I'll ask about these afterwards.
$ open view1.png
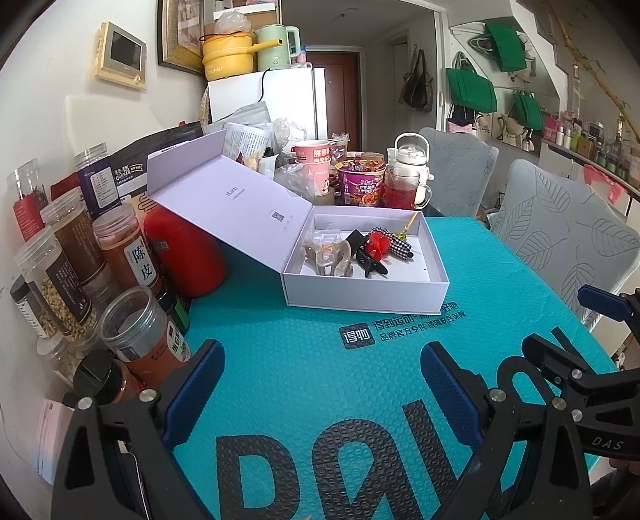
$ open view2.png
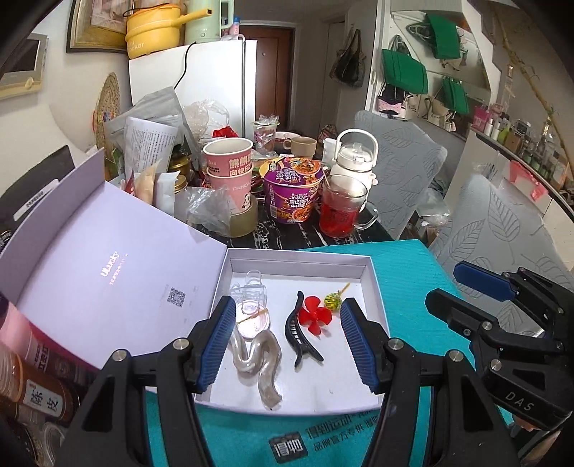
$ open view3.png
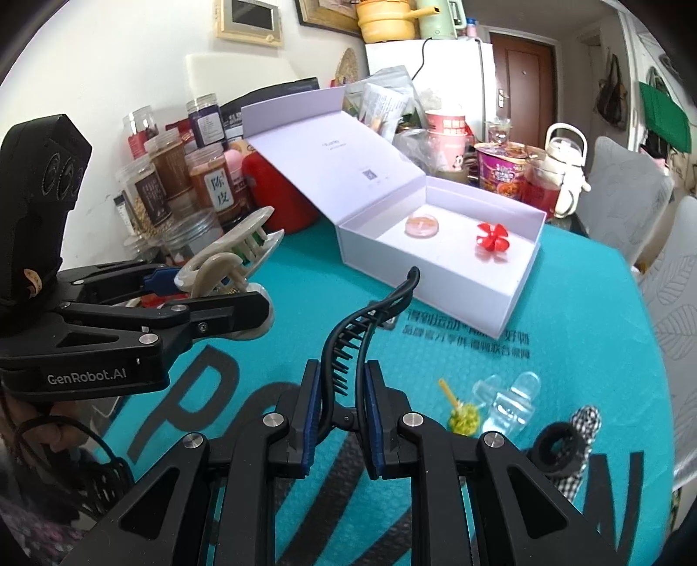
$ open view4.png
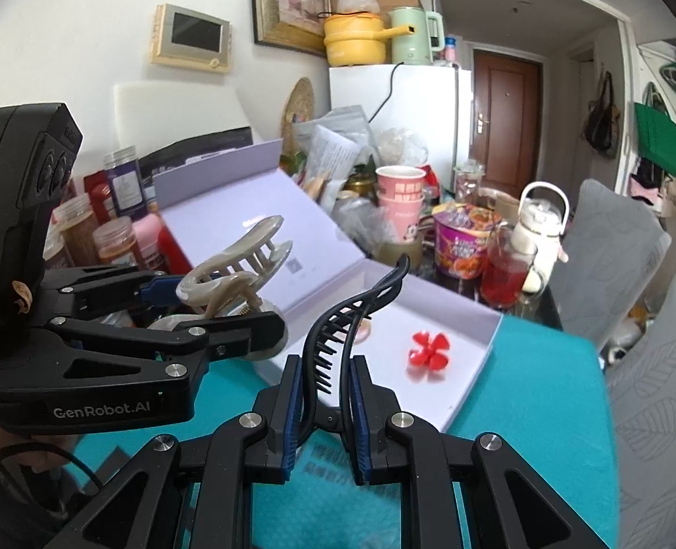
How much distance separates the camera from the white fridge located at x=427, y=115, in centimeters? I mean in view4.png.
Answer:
Around 85.9 centimeters
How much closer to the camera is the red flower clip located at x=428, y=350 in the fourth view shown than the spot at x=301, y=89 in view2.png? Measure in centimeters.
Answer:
247.3 centimeters
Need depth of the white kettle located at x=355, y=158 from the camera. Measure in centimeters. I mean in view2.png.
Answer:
Around 40.5 centimeters
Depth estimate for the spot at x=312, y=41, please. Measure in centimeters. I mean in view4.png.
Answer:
Around 80.3 centimeters
